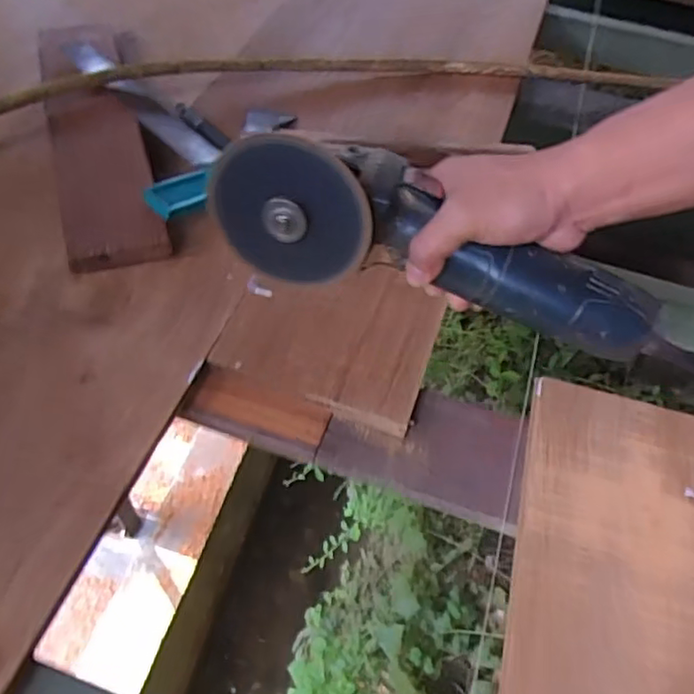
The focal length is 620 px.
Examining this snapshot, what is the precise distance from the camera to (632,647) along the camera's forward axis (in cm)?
39.7

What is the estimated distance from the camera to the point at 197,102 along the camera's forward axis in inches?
27.61

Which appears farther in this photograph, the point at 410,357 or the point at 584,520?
the point at 410,357

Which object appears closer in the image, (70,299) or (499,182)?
(499,182)

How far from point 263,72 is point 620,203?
0.490 m

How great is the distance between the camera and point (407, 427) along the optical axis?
1.607 ft

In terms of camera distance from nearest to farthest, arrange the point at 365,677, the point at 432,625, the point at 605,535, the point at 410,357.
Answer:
the point at 605,535 < the point at 410,357 < the point at 432,625 < the point at 365,677

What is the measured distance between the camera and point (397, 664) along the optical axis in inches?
59.75

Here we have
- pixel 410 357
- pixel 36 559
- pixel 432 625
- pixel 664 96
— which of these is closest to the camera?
pixel 664 96

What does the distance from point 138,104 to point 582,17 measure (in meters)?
0.665

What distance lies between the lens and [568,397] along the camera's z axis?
1.670 ft

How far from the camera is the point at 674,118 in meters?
0.339

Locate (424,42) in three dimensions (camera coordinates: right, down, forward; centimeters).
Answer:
(11.4, -44.8, 91.3)

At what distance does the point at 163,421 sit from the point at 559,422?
0.309 metres

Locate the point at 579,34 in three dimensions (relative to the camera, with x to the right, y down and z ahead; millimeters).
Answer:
(350, -469, 932)

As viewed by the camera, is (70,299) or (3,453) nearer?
(3,453)

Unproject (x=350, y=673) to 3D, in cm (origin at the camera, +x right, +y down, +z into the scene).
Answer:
(0.8, 88.4, 168.0)

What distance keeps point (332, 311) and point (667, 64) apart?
2.521 feet

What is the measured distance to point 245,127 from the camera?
0.665 meters

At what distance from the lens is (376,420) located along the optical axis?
1.611 ft

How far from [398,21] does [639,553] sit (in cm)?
78.7

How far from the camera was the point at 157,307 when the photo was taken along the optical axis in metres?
0.532

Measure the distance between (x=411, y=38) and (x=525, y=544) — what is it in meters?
0.754
